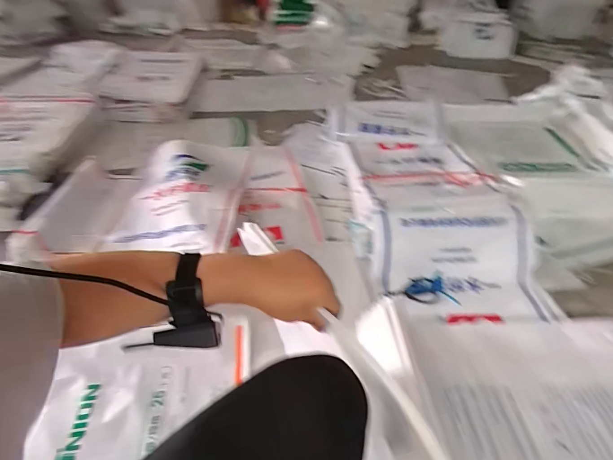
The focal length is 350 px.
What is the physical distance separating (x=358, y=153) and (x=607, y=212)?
999mm

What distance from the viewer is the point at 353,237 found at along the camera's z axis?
123.8 cm

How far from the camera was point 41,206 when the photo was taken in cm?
132.3

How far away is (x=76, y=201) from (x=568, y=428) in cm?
168.4

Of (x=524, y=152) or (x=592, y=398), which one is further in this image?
(x=524, y=152)

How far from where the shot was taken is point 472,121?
1.767m

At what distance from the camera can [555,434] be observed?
2.663ft

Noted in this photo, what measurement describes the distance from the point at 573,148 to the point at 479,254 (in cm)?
109.8

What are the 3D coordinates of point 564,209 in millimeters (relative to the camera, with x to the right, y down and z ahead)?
(949, -77, 1285)

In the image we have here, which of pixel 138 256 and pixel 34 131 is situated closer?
pixel 138 256

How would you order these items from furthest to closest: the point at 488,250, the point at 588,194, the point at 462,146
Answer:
the point at 462,146, the point at 588,194, the point at 488,250

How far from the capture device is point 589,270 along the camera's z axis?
4.077 ft

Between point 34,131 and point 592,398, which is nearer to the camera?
point 592,398

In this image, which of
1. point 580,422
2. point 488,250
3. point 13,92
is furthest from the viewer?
point 13,92

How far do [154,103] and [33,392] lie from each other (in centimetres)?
211.9

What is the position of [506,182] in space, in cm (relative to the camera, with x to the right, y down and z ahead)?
(75.5, -17.8, 131.8)

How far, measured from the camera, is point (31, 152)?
1558 mm

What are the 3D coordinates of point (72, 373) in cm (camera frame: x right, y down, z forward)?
(-59.0, 36.2, 88.3)

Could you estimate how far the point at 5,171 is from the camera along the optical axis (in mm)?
1408

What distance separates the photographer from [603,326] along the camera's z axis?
1028 mm

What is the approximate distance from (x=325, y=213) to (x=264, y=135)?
33.81 inches

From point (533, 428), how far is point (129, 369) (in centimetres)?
99.4

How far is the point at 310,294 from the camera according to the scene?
413 millimetres
